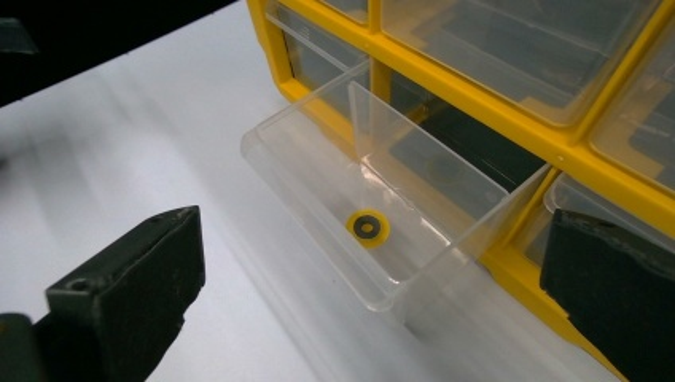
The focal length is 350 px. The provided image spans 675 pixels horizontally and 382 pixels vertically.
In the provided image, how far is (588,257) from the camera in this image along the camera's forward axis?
0.07m

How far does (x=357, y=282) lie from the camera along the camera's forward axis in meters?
0.14

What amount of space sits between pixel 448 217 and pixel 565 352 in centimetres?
10.3

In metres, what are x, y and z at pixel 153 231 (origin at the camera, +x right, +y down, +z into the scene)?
(-0.038, 0.009, 0.072)

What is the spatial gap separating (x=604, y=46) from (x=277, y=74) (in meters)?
0.26

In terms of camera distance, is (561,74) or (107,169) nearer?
(561,74)

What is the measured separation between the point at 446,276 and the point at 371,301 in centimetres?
7.9

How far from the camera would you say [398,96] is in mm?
229

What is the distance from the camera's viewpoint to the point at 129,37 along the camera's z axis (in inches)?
18.23

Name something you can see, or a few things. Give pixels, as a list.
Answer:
- drawer (322,190)

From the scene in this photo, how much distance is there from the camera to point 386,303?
5.34 inches

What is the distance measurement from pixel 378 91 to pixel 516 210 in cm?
11.5

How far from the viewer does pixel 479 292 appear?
8.98 inches

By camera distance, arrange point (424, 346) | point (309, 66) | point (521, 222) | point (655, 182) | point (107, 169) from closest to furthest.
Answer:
point (655, 182)
point (521, 222)
point (424, 346)
point (309, 66)
point (107, 169)

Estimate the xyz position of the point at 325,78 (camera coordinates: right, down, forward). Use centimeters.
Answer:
(-0.9, -9.2, 28.5)

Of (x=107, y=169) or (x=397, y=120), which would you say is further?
(x=107, y=169)

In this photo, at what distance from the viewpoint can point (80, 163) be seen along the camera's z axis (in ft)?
1.10

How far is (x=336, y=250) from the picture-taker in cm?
14.9
